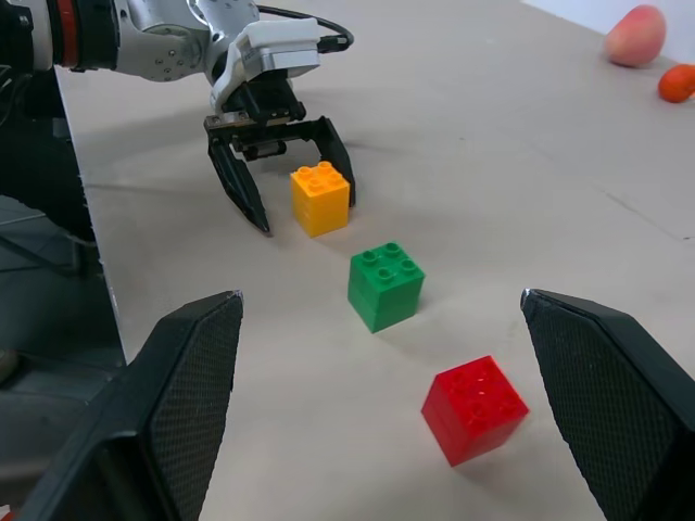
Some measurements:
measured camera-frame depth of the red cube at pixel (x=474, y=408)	18.2 centimetres.
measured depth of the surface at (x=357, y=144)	38.7 centimetres.
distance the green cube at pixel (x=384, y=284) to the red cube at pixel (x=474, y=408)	7.7 centimetres.
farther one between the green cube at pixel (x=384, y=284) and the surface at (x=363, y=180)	The surface at (x=363, y=180).
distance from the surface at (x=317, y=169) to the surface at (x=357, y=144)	10.4 centimetres.
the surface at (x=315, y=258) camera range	28.6 centimetres.
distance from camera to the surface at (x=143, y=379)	6.2 centimetres.
